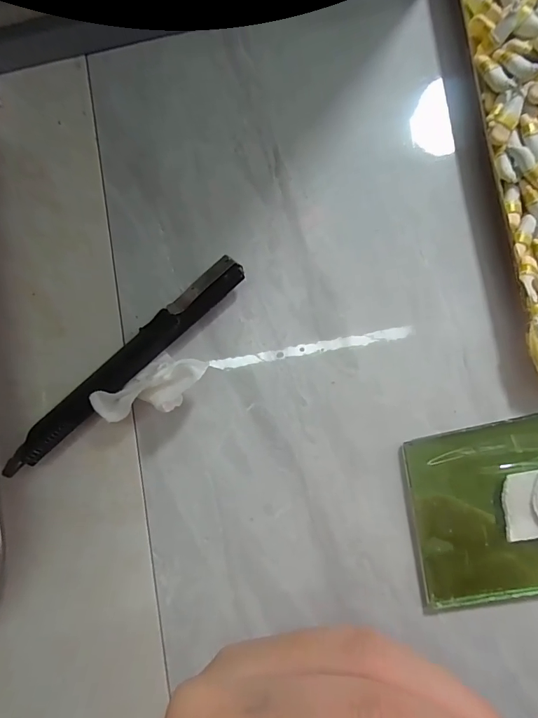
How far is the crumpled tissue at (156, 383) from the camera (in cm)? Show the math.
Edge pixels: (104, 419), (207, 362)
Real size ≈ 4.9 cm
Size in the image = sqrt((207 - 104)^2 + (419 - 362)^2) = 118 px
Focal length ≈ 410 px
Depth = focal length * real size / size in the image = 410 * 4.9 / 118 = 17.0 cm
